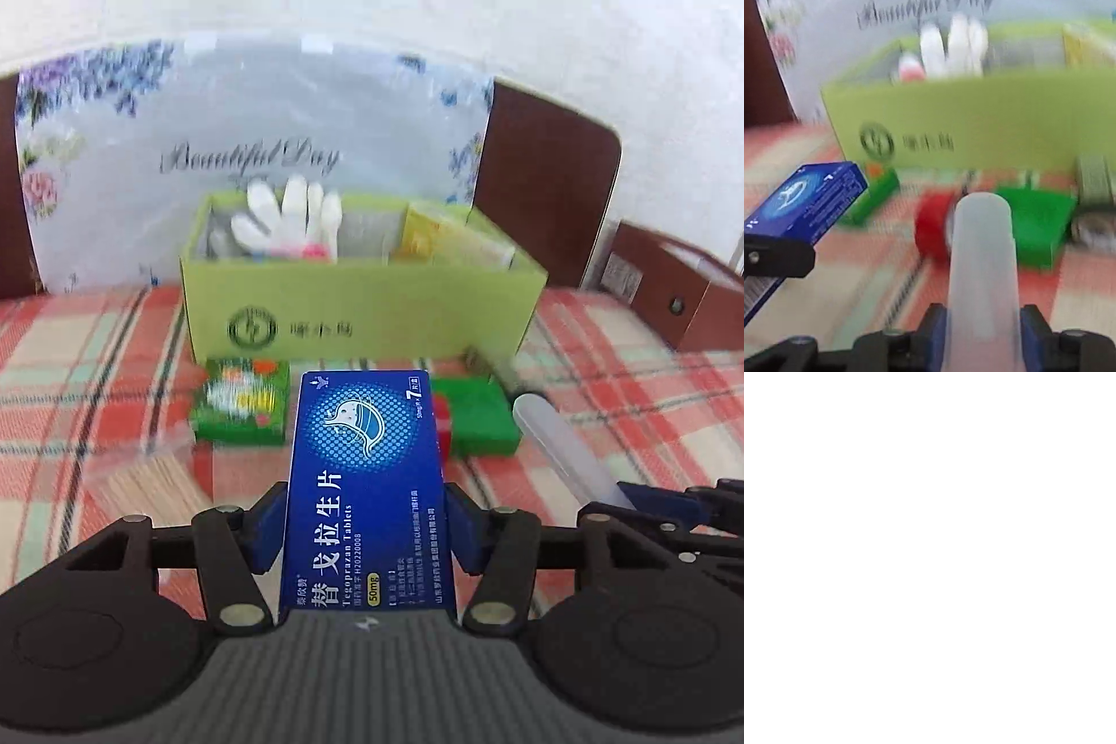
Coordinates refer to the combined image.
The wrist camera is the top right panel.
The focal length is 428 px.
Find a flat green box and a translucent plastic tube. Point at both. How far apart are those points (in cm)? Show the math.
Flat green box: pixel (1031, 224), depth ≈ 26.9 cm
Translucent plastic tube: pixel (981, 286), depth ≈ 13.9 cm
Difference in the image plane ≈ 3.6 cm
Depth difference = 26.9 - 13.9 = 13.0 cm
Total distance = √(difference in the image plane² + depth difference²) = √(3.6² + 13.0²) = 13.5 cm
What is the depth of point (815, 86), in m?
0.549
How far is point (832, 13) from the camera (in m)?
0.476
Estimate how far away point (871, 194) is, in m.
0.339
